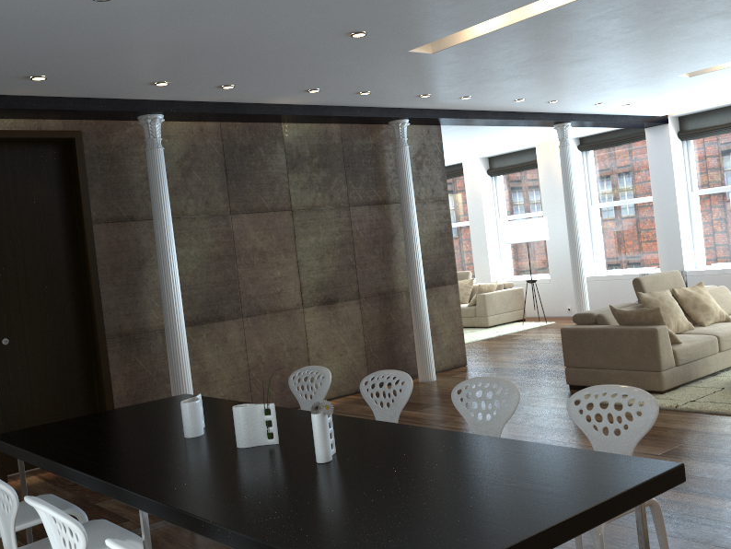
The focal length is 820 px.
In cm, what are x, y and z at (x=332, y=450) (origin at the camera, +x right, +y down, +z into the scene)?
(-13, 69, 319)

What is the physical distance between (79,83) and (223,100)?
60.0 inches

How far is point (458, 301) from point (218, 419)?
19.4 feet

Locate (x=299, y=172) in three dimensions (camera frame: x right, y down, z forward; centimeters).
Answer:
(-68, -105, 842)

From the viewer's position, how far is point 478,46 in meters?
6.37

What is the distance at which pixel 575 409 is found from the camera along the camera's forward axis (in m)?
3.49

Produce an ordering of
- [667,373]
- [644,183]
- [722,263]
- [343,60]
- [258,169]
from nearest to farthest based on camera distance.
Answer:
[343,60], [667,373], [258,169], [722,263], [644,183]

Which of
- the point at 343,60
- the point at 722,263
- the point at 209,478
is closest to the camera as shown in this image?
the point at 209,478

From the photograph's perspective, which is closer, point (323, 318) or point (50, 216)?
point (50, 216)

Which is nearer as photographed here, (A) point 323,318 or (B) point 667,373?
(B) point 667,373

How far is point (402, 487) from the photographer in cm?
266

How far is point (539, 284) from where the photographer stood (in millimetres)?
14391

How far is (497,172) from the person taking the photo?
15.1 m

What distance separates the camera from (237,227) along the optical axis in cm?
791

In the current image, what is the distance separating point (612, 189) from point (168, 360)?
348 inches

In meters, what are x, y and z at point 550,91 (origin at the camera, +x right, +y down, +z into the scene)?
(2.00, -1.98, 8.83)

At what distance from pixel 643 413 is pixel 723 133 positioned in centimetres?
991

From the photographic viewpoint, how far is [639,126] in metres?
12.2

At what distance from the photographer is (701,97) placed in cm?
1056

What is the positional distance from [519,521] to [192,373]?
5684mm

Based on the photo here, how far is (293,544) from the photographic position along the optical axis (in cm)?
224

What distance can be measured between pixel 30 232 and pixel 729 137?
9.70 m

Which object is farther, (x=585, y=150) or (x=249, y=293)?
(x=585, y=150)
